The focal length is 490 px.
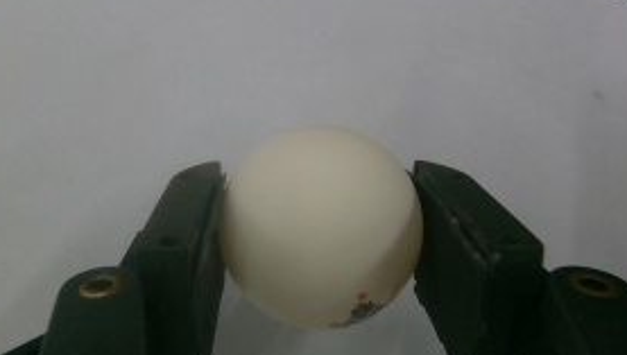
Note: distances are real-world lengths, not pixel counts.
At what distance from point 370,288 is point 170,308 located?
0.03 meters

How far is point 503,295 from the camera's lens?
0.07m

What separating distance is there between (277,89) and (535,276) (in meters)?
0.12

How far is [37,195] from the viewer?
0.419 feet

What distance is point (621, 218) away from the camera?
0.561 ft

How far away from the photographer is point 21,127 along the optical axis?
139 millimetres

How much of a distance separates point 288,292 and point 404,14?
169 mm

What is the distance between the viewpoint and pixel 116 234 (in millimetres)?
127

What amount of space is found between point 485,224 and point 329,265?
0.02 m

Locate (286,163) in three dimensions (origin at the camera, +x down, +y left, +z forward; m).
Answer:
(-0.002, 0.004, 0.073)

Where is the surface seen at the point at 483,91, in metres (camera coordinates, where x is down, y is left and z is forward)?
(-0.033, -0.064, 0.193)

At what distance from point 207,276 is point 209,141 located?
0.08 meters

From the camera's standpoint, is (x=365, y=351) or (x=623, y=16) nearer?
(x=365, y=351)

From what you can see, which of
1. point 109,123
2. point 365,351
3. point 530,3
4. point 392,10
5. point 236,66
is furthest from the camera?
point 530,3

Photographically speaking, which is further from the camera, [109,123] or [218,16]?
[218,16]

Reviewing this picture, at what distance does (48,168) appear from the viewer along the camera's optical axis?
5.24 inches

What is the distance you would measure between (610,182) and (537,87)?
4.6 centimetres

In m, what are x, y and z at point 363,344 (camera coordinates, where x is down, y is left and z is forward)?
(0.042, -0.012, 0.126)

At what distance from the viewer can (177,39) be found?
174 millimetres

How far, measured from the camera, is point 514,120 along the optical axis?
188mm

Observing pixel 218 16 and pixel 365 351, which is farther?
pixel 218 16

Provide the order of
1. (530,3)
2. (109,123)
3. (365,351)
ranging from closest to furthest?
(365,351)
(109,123)
(530,3)

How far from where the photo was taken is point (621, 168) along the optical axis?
185 millimetres
